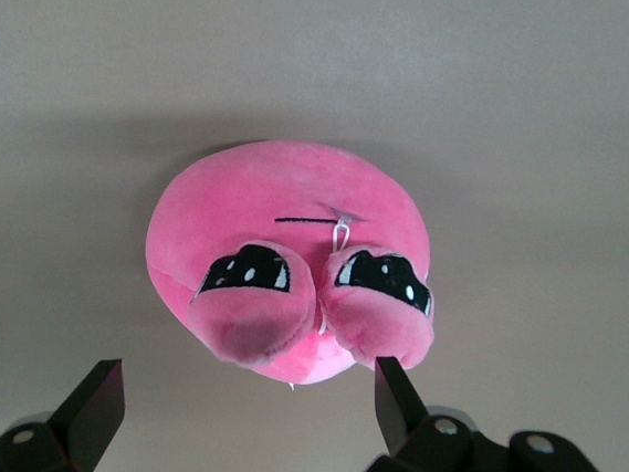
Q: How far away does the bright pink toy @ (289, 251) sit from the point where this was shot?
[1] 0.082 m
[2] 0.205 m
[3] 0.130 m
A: 2
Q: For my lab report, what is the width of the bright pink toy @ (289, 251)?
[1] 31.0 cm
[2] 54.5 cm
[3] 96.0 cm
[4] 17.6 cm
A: 4
